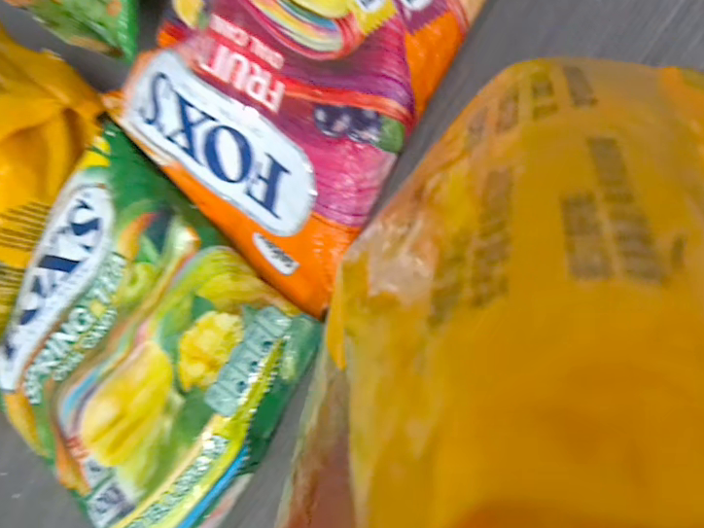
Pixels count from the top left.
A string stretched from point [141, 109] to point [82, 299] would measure 0.078 meters.
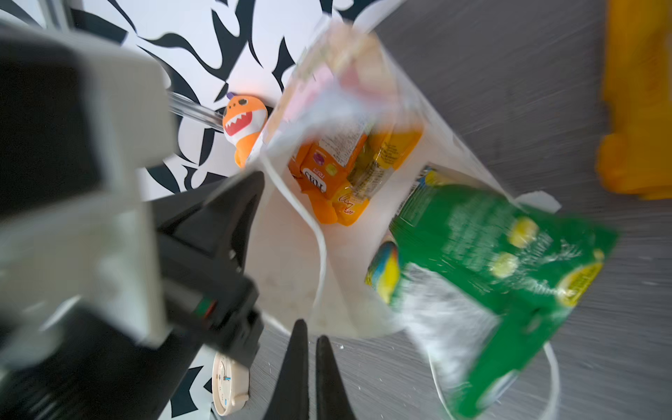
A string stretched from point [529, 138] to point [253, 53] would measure 0.491 meters.
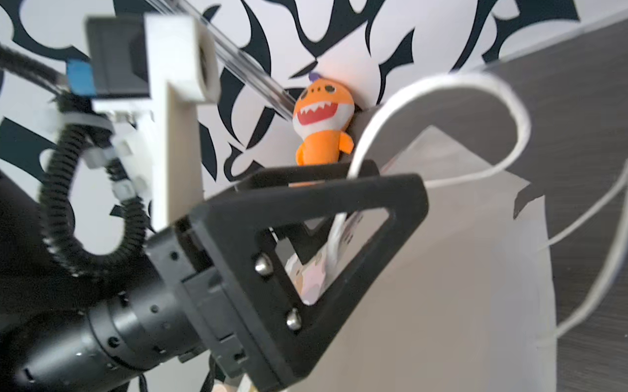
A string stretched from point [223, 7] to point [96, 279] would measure 0.610 meters.
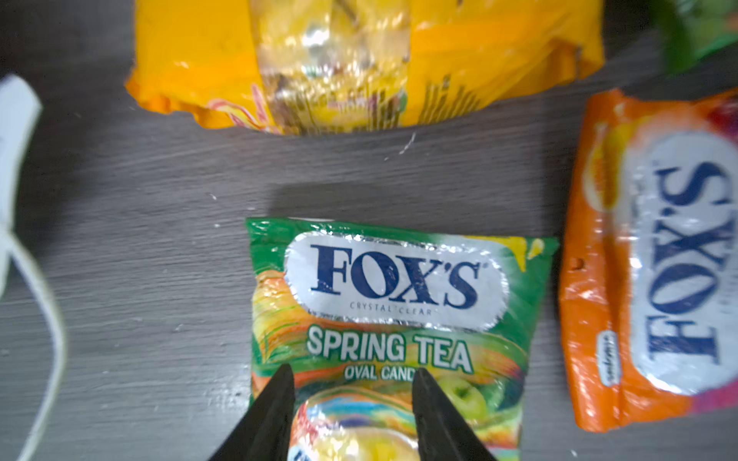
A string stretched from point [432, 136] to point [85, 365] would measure 0.234 meters.
